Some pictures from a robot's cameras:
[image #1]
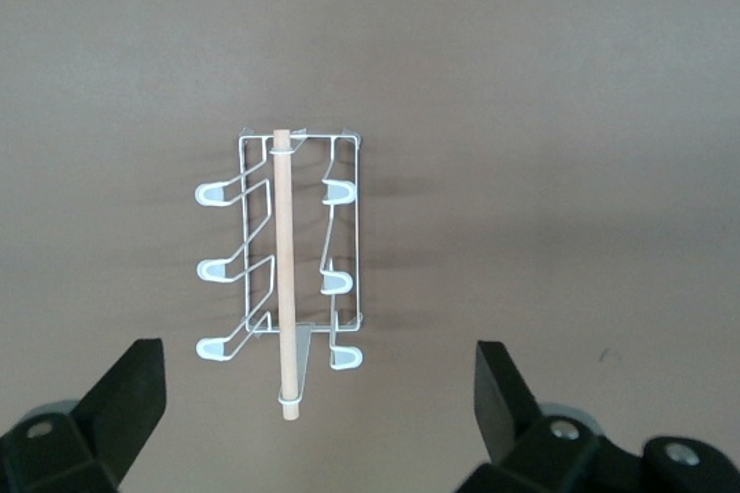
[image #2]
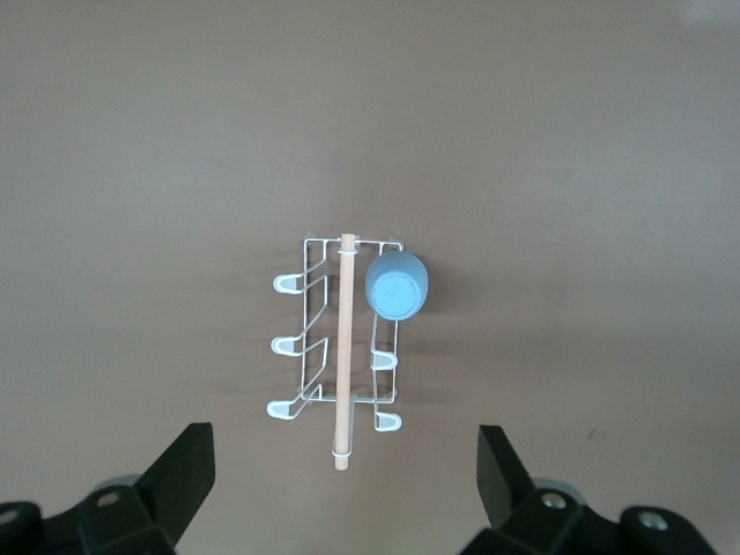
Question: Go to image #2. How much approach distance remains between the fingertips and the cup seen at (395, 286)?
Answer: 30.5 centimetres

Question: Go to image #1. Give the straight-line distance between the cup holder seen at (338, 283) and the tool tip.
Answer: 29.6 centimetres

